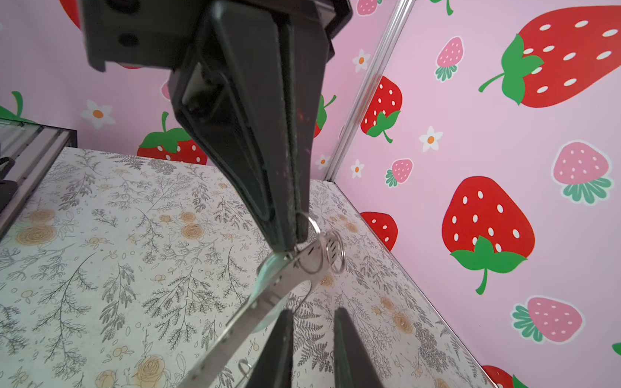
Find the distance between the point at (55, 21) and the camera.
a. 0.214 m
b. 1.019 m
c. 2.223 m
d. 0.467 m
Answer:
d
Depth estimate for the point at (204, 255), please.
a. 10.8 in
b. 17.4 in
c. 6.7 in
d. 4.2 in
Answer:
b
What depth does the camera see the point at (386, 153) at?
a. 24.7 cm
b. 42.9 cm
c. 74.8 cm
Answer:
c
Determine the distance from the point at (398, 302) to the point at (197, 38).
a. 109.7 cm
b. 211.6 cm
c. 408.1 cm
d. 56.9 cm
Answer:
d
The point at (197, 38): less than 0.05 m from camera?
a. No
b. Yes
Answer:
a
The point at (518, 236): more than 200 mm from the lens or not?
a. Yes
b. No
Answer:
a
